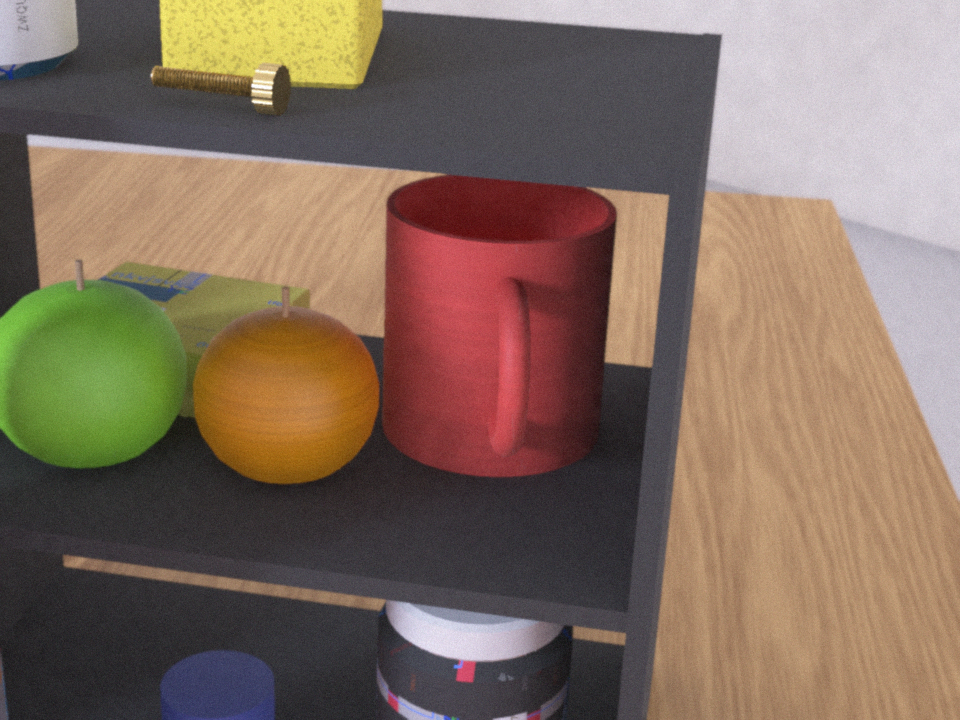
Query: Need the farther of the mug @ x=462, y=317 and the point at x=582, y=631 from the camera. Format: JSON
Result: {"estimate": "point at x=582, y=631"}
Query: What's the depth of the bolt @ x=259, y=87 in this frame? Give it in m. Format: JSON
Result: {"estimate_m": 0.406}
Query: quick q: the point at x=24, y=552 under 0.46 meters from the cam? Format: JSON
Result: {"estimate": false}
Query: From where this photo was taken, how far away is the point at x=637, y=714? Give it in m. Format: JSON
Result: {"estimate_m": 0.451}
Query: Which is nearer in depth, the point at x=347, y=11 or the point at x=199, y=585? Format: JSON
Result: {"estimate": "point at x=347, y=11"}
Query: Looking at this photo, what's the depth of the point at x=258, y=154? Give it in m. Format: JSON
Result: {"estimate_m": 0.402}
